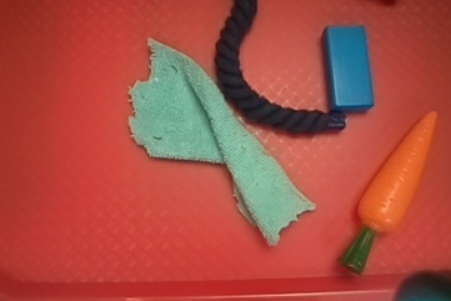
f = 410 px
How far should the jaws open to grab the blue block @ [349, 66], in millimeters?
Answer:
31 millimeters
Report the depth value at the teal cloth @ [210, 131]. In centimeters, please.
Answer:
29 centimeters
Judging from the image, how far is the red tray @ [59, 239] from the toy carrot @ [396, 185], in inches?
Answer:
9 inches
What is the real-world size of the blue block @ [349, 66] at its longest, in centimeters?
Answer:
6 centimeters
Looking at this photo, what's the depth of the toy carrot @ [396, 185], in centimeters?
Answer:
28 centimeters
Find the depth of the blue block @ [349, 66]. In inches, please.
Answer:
11 inches
